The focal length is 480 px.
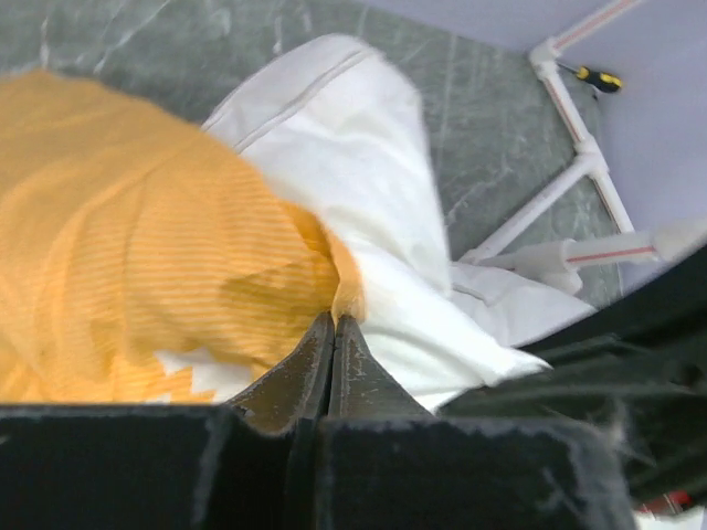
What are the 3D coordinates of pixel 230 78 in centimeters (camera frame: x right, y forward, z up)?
(-12.9, 50.2, 19.6)

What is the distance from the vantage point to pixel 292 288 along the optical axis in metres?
0.177

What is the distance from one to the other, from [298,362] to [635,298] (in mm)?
129

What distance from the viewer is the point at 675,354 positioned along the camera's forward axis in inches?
5.93

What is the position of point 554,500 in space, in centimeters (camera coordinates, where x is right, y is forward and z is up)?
(1.3, 3.0, -1.5)

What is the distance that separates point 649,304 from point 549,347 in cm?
3.6

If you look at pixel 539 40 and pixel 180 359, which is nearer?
pixel 180 359

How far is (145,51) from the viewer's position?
0.463 m

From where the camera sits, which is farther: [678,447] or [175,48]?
[175,48]

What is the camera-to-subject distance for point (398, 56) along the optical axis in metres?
0.625

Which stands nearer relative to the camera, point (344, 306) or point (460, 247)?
point (344, 306)

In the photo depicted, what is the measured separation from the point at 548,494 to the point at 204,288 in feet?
0.546

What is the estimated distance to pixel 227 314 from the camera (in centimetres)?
18.1

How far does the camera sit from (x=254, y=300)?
18.0 centimetres

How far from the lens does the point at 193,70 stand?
48.5 centimetres

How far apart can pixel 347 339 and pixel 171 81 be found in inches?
17.46

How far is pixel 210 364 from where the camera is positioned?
18.9cm
